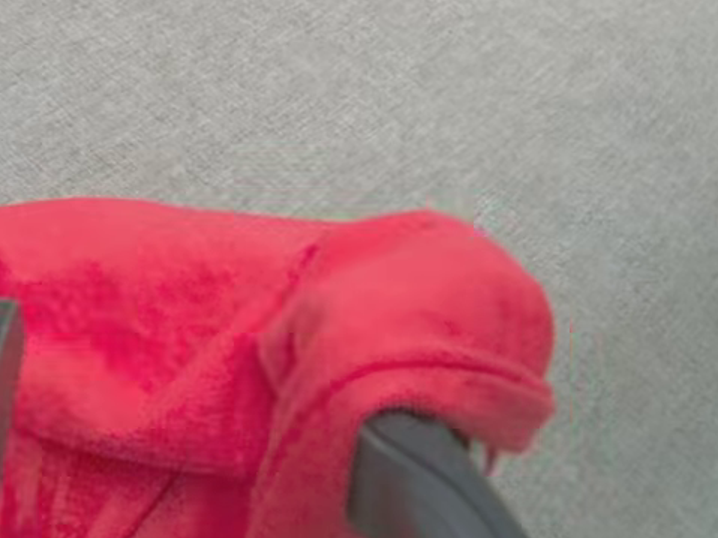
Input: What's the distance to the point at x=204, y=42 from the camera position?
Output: 27.4 cm.
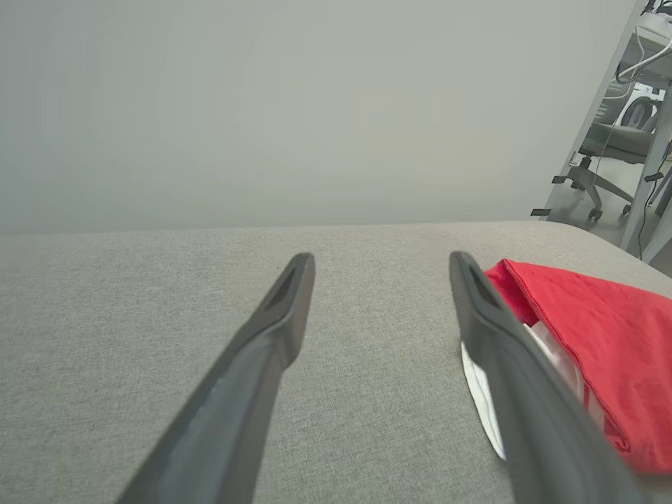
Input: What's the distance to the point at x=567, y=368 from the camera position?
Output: 23.7 cm.
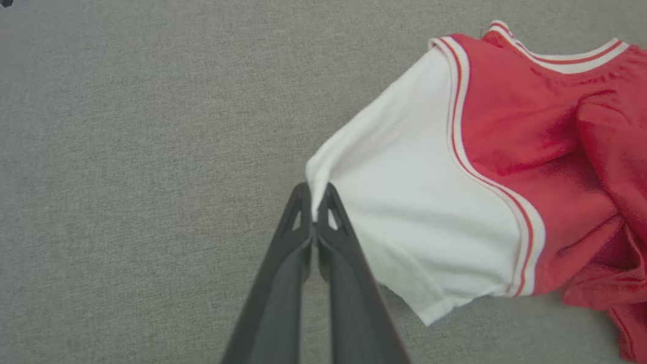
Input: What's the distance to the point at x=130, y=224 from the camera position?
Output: 19.1 cm.
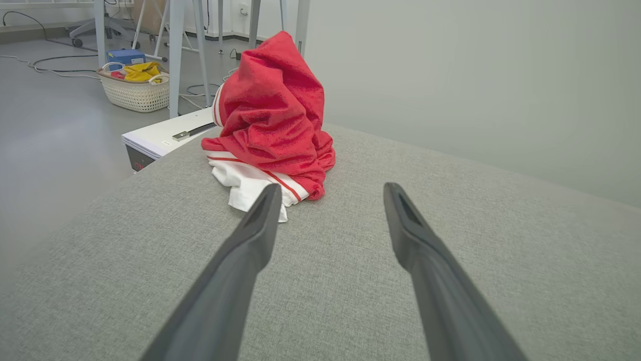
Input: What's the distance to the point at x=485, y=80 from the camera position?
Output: 57.9 cm.
